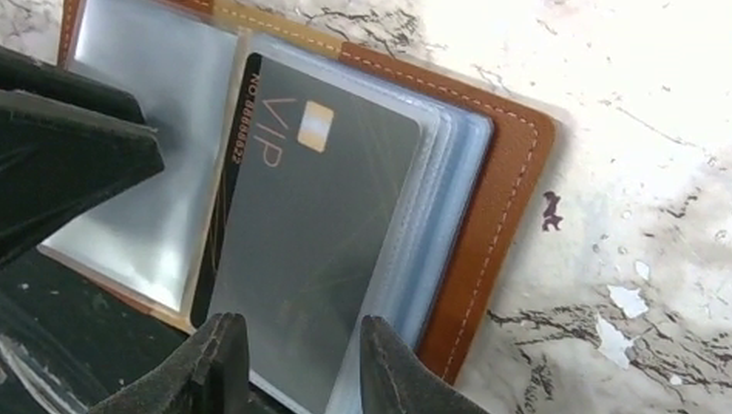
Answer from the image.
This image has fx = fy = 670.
Question: Looking at this photo, what's the depth of the point at column 406, row 385 (millimetres)?
Answer: Close to 98 millimetres.

Question: Which has the larger distance to the camera, the point at column 460, row 213 or the point at column 243, row 2?
Answer: That would be the point at column 243, row 2.

Question: Where along the depth axis is the point at column 678, row 183, counting from the camera (millimetres)?
Answer: It's about 146 millimetres away.

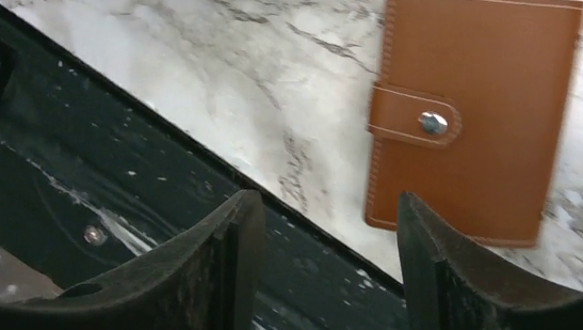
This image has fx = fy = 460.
Question: Looking at this photo, what's the depth of the point at column 529, row 112 (millimetres)?
Answer: Close to 176 millimetres.

Question: Where along the depth axis is the point at column 83, row 56, counting from the camera (millimetres)?
Answer: It's about 251 millimetres away.

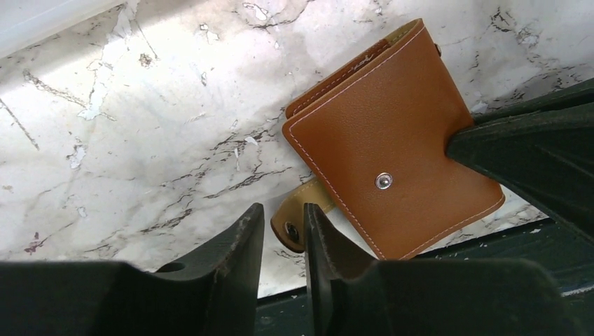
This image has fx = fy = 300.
Question: Looking at this photo, what's the depth of the point at column 411, row 22 (millimetres)?
Answer: Close to 134 millimetres.

Question: Where along the depth axis is the point at column 348, row 206, counting from the camera (millimetres)?
Answer: It's about 153 millimetres away.

